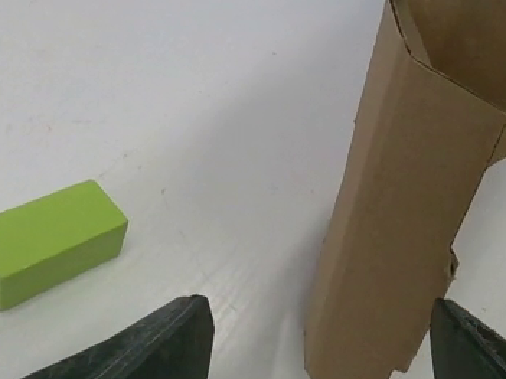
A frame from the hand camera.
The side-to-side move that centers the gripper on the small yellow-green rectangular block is 103 millimeters left.
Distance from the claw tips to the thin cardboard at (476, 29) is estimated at 83 millimeters.
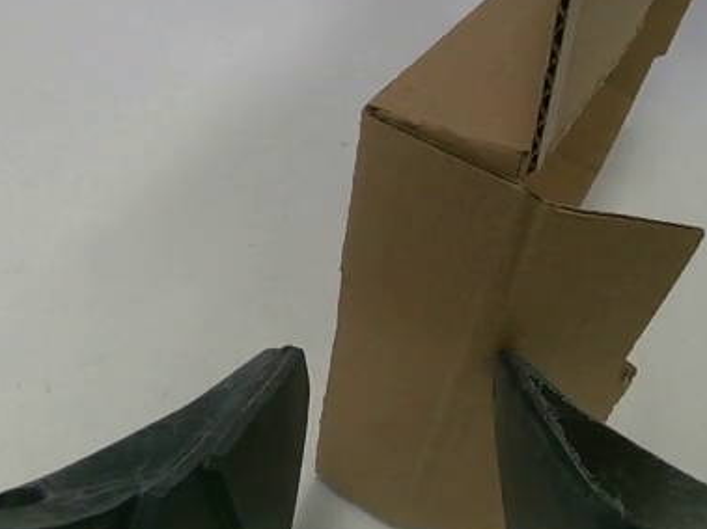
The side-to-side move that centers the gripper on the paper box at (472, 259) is 14 millimeters right.
